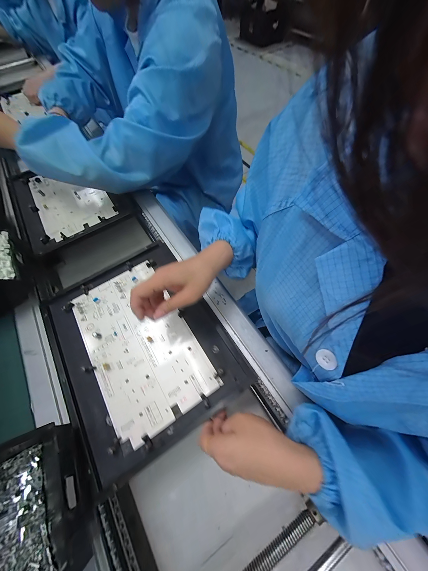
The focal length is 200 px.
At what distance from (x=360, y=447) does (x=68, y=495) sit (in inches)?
13.45

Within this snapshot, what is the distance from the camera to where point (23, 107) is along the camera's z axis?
2.430 ft

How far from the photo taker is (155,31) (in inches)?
14.14

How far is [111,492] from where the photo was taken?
27.3 centimetres

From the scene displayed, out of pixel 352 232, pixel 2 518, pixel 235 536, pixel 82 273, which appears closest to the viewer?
pixel 352 232

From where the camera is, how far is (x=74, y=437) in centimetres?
30.2

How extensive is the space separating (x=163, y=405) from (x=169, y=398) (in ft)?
0.04

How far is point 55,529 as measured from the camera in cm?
24.5

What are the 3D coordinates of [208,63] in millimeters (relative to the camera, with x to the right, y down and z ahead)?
(-10, -443, 404)

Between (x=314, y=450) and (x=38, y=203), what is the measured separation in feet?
2.43

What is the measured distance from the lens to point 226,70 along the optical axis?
462 millimetres

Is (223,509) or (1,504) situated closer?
(1,504)

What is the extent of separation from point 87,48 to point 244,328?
0.83 m

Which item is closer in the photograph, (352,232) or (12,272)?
(352,232)

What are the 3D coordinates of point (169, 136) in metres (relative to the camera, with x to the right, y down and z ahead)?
(-0.091, -0.304, 0.414)

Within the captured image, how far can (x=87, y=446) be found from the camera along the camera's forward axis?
299mm

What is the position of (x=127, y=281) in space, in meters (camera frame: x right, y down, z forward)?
(-0.183, -0.008, 0.430)

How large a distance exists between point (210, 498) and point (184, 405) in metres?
0.18

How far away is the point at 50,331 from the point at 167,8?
61.3 centimetres

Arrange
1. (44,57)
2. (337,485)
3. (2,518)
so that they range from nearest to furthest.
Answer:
(337,485)
(2,518)
(44,57)

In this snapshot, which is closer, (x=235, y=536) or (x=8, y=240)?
(x=235, y=536)

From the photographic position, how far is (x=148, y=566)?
312 millimetres

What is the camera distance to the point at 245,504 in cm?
33.8
